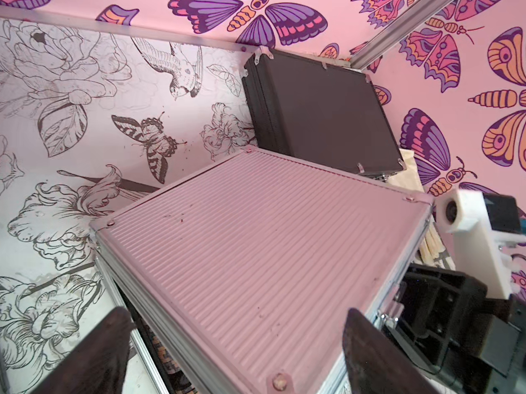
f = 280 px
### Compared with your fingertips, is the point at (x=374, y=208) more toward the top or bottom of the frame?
Top.

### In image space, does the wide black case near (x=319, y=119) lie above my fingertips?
Yes.

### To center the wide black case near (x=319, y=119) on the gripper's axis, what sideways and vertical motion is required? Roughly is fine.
13 centimeters to the right, 5 centimeters down.

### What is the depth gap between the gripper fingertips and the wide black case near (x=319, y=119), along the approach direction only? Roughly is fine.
36 centimeters.

